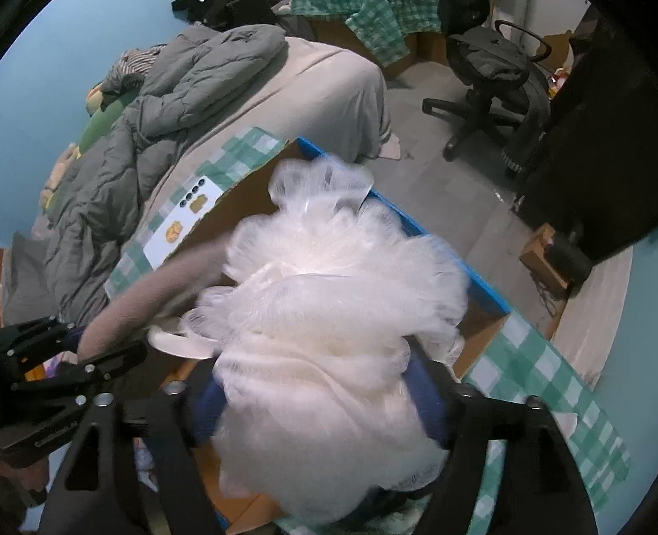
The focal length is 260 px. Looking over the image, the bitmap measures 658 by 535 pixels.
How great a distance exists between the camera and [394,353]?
99 millimetres

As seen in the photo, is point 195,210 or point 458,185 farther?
point 458,185

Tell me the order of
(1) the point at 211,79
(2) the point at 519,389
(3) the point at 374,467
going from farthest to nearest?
(1) the point at 211,79 → (2) the point at 519,389 → (3) the point at 374,467

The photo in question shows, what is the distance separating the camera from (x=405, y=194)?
105.2 centimetres

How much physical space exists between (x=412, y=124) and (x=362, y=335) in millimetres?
1366

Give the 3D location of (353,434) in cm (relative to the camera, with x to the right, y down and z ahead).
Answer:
(1.0, 6.2, 8.3)

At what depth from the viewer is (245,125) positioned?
28.40 inches

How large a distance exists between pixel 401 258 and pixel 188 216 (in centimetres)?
33.1

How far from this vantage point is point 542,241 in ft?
2.570

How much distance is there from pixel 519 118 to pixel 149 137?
66.99 inches

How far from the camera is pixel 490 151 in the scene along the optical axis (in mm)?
1037

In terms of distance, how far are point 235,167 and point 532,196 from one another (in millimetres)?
1089

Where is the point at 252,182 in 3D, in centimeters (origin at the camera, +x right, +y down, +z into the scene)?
(-6.7, -7.5, 21.6)

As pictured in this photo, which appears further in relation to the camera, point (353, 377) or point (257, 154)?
point (257, 154)

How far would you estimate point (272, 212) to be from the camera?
0.856ft

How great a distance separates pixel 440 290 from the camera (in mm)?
119

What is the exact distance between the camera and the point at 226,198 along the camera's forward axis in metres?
0.207

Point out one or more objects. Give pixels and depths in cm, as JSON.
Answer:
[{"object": "bed", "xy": [322, 79], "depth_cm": 73.9}, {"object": "grey quilt", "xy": [130, 135], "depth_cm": 62.0}, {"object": "white loofah", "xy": [330, 318], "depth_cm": 9.9}]
